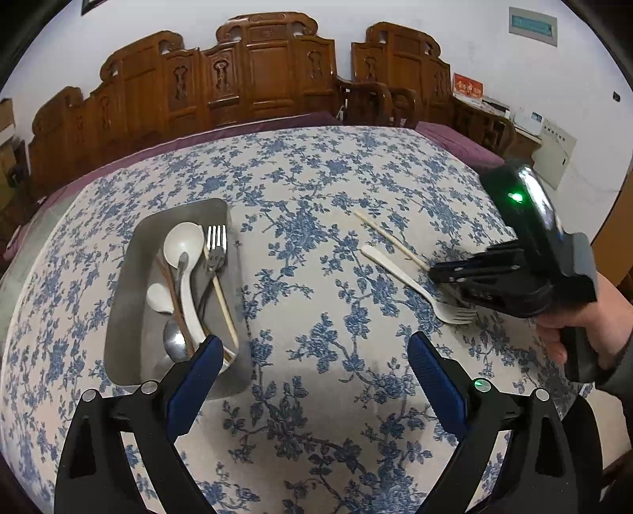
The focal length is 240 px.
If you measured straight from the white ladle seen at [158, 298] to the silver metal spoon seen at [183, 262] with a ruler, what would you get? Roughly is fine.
5 centimetres

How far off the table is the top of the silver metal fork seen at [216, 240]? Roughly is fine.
2 centimetres

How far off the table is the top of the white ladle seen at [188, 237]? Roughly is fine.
3 centimetres

